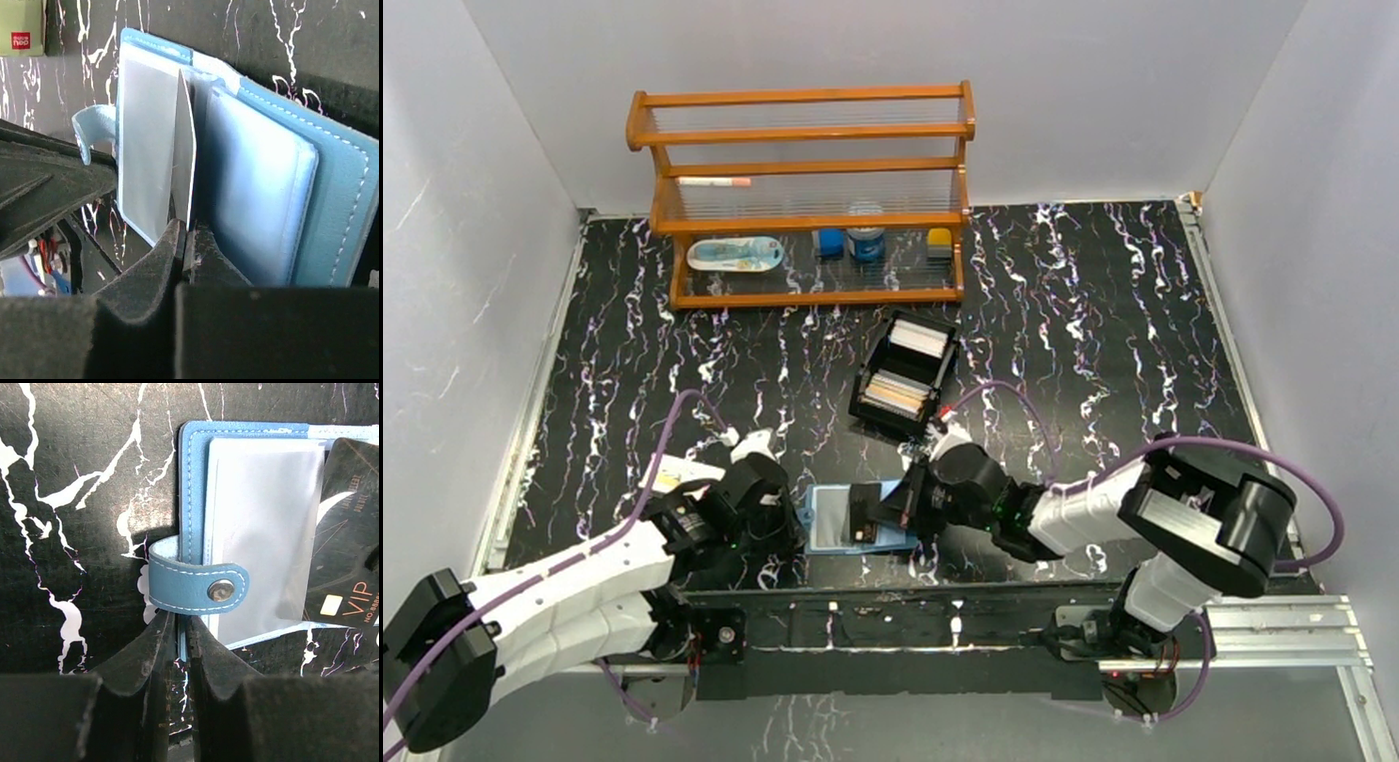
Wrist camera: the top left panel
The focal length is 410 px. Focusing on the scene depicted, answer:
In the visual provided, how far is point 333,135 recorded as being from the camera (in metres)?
0.09

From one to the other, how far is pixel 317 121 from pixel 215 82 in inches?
1.84

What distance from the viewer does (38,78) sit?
1.089 ft

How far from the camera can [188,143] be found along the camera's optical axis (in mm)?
143

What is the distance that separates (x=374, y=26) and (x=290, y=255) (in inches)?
2.48

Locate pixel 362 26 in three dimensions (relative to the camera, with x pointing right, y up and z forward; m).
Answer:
(0.045, 0.043, 0.103)

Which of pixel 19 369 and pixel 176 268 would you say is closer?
pixel 19 369

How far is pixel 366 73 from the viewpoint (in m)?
0.10

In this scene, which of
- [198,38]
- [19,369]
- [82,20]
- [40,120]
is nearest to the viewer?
[19,369]

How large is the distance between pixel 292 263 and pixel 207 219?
0.148 feet

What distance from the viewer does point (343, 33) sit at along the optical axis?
4.24 inches

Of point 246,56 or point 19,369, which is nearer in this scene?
point 19,369

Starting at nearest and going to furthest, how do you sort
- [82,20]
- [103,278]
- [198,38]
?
[198,38], [82,20], [103,278]

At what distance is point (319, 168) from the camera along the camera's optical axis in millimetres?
98

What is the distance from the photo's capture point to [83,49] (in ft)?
0.81

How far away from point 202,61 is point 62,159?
0.331 feet

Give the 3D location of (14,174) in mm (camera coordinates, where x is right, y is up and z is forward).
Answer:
(-88, 8, 210)

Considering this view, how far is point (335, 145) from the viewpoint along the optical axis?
93 mm

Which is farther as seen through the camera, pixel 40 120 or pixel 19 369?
pixel 40 120

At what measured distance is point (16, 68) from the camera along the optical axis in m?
0.38

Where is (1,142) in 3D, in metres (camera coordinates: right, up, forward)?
(-0.093, 0.023, 0.206)

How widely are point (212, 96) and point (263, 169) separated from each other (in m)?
0.04

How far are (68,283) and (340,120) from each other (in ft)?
1.01
